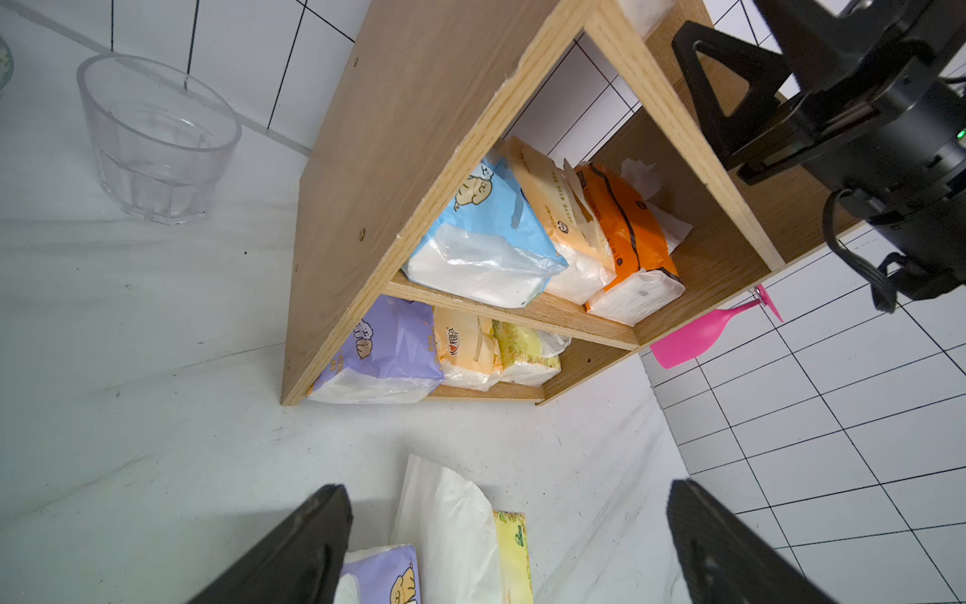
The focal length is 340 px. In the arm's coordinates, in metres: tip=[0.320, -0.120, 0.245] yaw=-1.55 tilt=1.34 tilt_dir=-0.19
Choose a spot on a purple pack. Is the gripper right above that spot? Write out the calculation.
Purple pack: pixel (384, 368)
Going straight down, the gripper lands at: (264, 590)
Error right in the image ≈ 0.014 m
Error up in the image ≈ 0.127 m
Image right, in the arm's axes = (cos(yaw), sin(yaw)) = (cos(-1.55), sin(-1.55)) = (0.021, -1.000)
Image up, in the arm's axes = (-sin(yaw), cos(yaw)) = (1.000, 0.021)
Move = error right · image right + error up · image up = 0.014 · (0.021, -1.000) + 0.127 · (1.000, 0.021) = (0.127, -0.011) m
Target = tip + move = (0.320, -0.120) + (0.127, -0.011) = (0.447, -0.131) m
Length of the move = √(0.127² + (-0.011)²) = 0.127 m
Lined up (within 0.02 m)? 0.127 ≥ 0.02, so no
